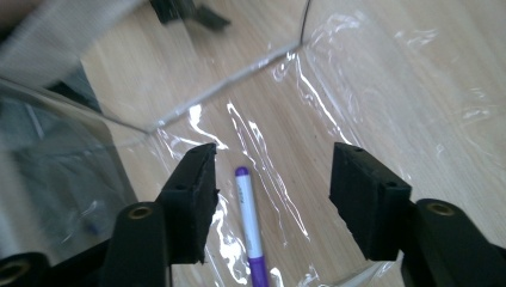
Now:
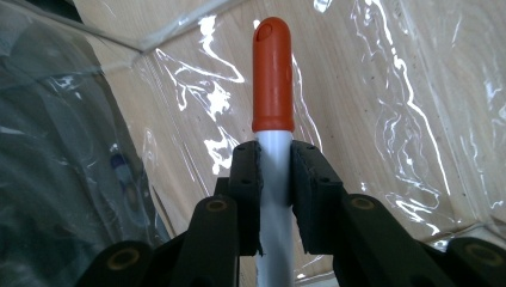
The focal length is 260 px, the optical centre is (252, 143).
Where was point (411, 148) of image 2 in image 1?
hidden
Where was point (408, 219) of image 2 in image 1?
hidden
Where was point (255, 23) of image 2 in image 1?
[229, 107]
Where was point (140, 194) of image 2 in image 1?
hidden
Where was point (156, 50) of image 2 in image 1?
[158, 131]
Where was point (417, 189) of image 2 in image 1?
hidden
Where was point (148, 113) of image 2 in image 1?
[151, 176]
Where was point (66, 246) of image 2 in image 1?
out of view
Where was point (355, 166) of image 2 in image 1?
[312, 204]
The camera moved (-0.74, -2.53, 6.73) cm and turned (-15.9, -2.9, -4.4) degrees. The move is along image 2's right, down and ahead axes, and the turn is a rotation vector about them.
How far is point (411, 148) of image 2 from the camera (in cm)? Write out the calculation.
Same point in image 1: hidden, so can't triangulate
Estimated depth ≈ 19.7 cm
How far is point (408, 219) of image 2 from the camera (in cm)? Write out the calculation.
Same point in image 1: hidden, so can't triangulate
Estimated depth ≈ 20.5 cm
